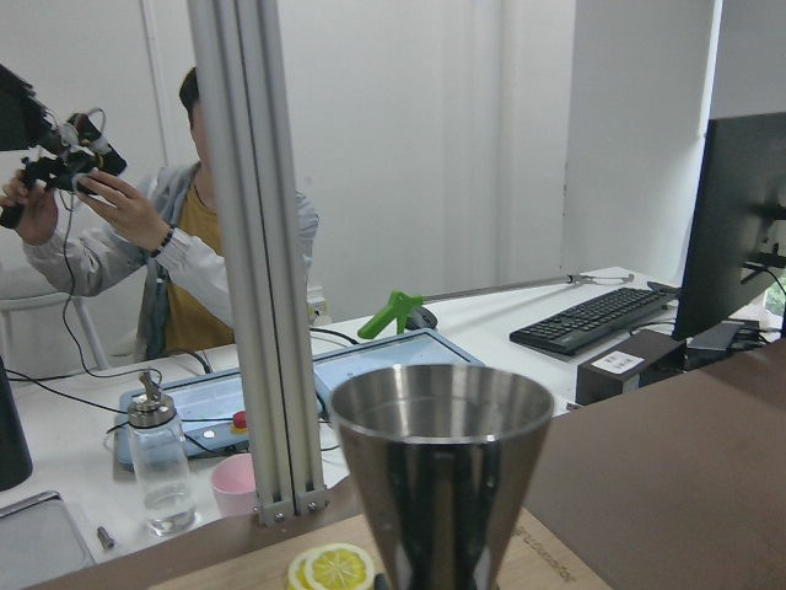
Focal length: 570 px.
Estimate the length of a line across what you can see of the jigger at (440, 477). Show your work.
Real size ~ 4.6 cm
Edges: (353, 477), (529, 477)
Size in pixels = 529 - 353 = 176 px
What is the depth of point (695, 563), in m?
0.486
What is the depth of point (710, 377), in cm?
80.7
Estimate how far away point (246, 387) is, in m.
0.504
